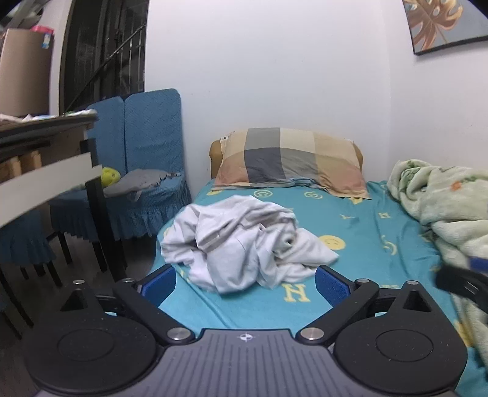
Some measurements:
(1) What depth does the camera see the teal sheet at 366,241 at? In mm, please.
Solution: Around 553 mm.
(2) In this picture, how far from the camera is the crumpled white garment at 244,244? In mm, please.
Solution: I'd estimate 367 mm.
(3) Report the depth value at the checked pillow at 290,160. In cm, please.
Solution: Depth: 101.6 cm.
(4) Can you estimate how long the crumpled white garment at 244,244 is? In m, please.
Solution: around 0.324 m
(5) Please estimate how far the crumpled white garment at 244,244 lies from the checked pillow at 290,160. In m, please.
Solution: My estimate is 0.742 m.
